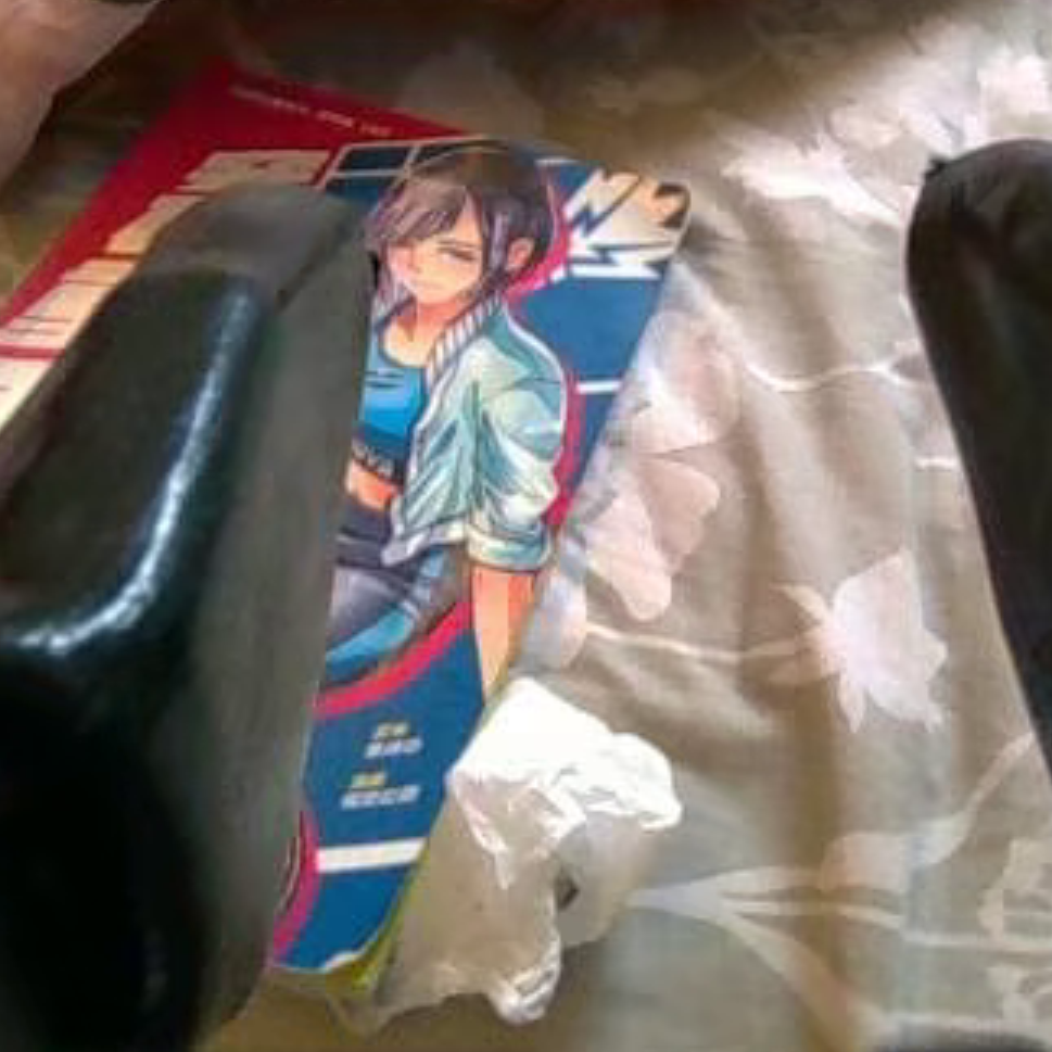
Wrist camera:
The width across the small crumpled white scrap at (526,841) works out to 3.4 cm.
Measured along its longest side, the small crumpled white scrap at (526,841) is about 5.4 cm.
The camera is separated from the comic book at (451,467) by 29.1 cm.
